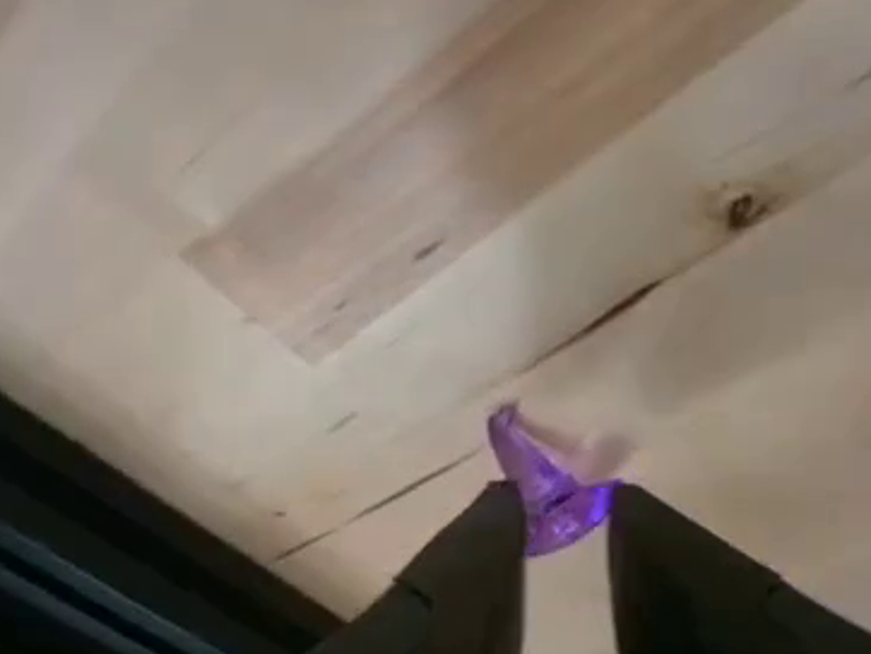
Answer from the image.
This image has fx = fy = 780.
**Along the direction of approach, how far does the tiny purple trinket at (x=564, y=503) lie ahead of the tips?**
1.6cm.

